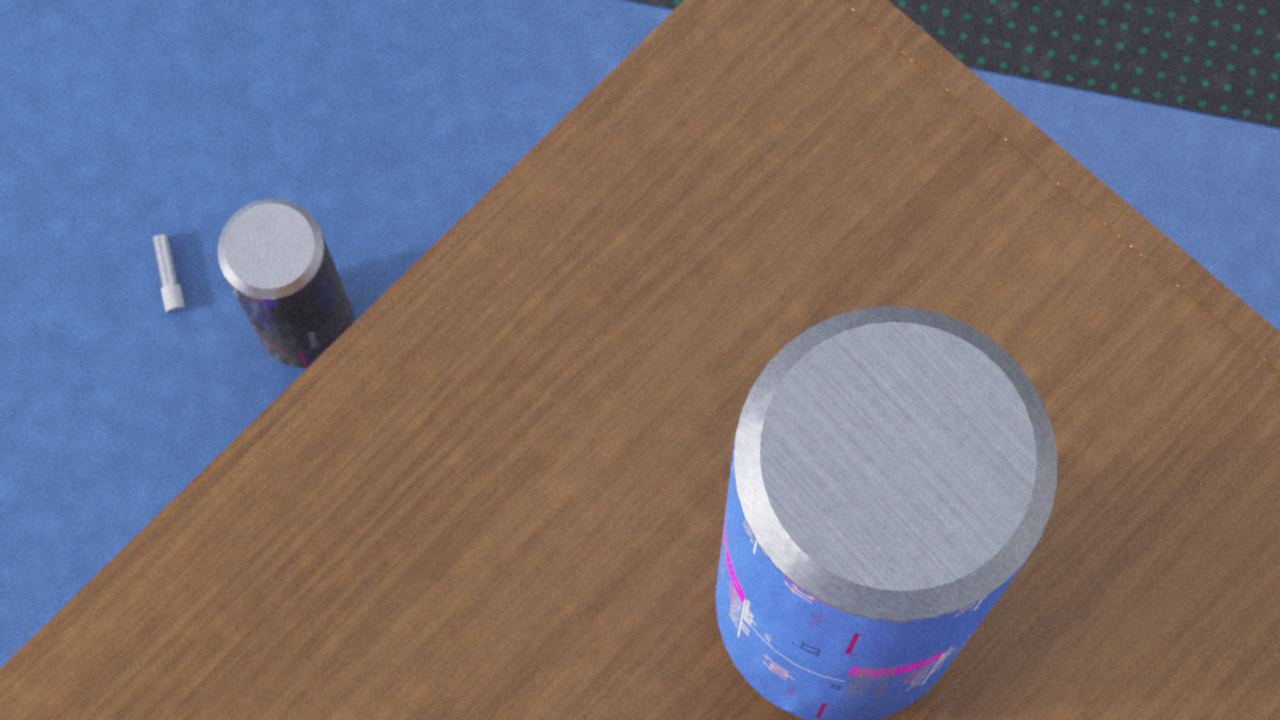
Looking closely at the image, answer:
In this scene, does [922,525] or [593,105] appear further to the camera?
[593,105]

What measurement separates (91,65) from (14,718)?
916 millimetres

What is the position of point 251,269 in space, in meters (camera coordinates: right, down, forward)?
(-0.193, -0.045, 1.205)

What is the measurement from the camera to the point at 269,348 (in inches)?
51.45

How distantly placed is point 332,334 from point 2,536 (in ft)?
0.688

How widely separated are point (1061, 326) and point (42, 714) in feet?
0.779

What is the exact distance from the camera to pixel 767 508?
0.391 meters

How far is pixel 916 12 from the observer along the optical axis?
240.6 centimetres

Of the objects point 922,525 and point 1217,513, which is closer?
point 922,525

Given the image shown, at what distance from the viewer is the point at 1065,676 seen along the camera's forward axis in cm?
51.7

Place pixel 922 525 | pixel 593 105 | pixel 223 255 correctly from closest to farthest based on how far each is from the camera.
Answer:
1. pixel 922 525
2. pixel 593 105
3. pixel 223 255

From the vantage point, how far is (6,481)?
1313 mm

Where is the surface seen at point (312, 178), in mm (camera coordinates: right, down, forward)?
(-184, -102, 1361)

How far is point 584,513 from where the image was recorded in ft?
1.731

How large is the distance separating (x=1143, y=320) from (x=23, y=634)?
0.884m

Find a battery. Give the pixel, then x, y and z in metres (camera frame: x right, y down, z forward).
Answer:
(168, 274), at (-0.260, -0.047, 1.334)

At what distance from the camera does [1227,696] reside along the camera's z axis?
516 millimetres

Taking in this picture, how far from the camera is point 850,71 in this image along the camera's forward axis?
1.825 feet
